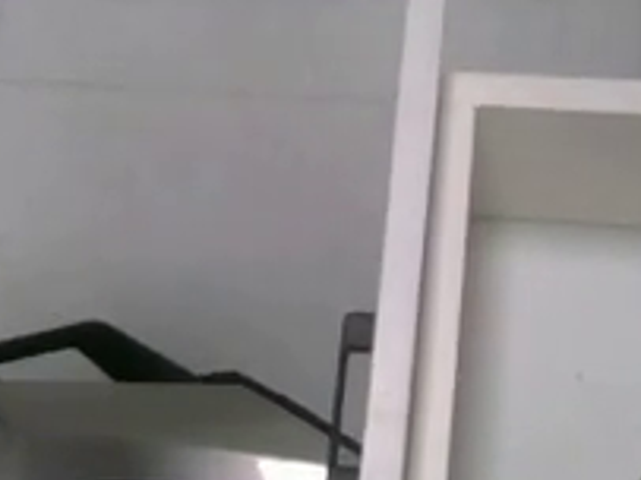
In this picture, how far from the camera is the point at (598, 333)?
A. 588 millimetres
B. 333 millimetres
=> A. 588 millimetres
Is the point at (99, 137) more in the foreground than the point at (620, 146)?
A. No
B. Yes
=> A. No
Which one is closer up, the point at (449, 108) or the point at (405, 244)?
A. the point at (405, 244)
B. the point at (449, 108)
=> A. the point at (405, 244)
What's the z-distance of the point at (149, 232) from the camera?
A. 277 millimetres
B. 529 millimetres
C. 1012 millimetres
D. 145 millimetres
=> C. 1012 millimetres
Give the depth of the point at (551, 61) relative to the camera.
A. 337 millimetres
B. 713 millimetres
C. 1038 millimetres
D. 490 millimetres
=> C. 1038 millimetres
